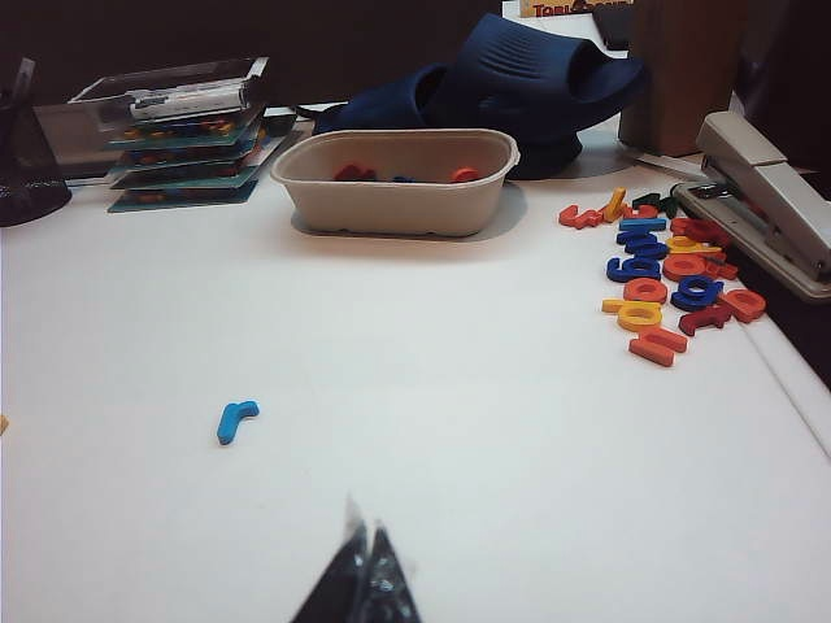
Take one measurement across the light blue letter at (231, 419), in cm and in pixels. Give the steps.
Physical span ≈ 2.4 cm
Opposite edges: (217, 434), (252, 399)
Span in pixels = √((252 - 217)² + (434 - 399)²) = 49 px
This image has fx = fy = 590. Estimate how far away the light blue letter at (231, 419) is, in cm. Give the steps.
Depth = focal length × physical span / span in pixels = 590 × 2.4 / 49 = 28.9 cm
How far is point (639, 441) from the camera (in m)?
0.27
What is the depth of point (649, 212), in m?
0.44
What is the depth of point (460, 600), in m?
0.22
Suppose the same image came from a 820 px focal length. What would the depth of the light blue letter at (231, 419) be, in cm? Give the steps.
Depth = focal length × physical span / span in pixels = 820 × 2.4 / 49 = 40.2 cm
